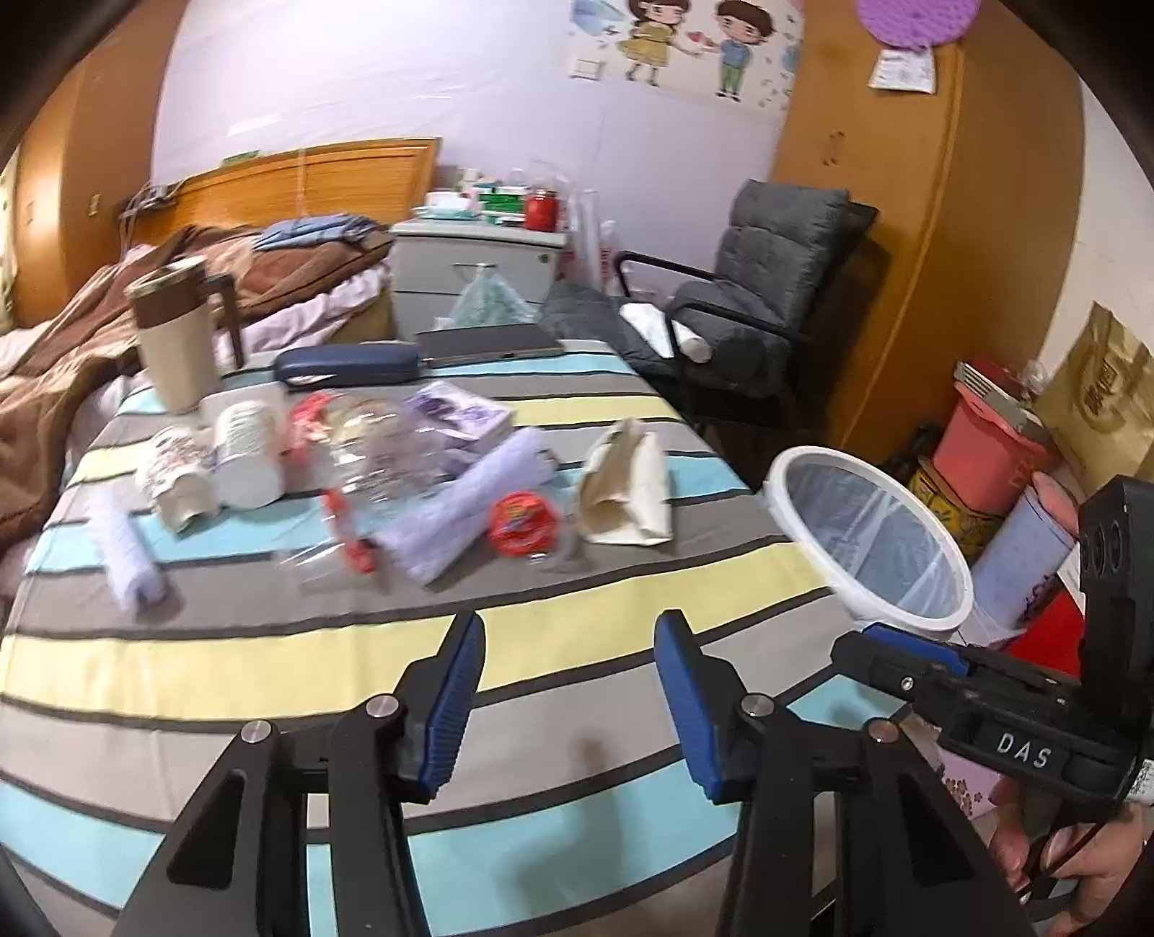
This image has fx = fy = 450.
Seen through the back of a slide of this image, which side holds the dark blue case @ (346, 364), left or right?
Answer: right
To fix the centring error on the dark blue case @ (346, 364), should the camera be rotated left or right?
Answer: left
